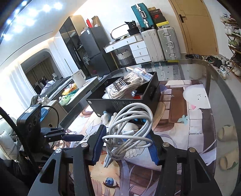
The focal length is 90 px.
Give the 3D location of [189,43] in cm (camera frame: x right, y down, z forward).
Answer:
(148.5, -140.3, 137.6)

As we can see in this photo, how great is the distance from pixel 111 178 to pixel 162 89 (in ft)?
0.900

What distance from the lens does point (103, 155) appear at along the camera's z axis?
0.175 meters

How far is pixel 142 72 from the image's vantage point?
230 millimetres

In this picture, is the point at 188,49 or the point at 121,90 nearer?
the point at 121,90

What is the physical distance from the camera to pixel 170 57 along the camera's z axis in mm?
1486

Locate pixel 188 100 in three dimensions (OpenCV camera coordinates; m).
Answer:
(0.165, -0.011, 0.201)

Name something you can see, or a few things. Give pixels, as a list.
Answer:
- coiled white cable (129,126)
- glass table (195,66)

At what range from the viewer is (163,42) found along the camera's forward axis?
133.4 cm

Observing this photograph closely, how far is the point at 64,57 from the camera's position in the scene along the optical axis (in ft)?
8.356

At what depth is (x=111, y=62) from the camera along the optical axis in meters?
2.272

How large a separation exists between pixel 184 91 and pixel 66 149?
293mm

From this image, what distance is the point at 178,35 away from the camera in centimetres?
138.3

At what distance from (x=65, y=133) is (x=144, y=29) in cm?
198.9

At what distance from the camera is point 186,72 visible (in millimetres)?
316

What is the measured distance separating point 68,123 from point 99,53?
7.148 ft

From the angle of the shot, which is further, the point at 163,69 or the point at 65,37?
the point at 65,37

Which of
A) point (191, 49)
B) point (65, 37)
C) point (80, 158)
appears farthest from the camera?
point (65, 37)
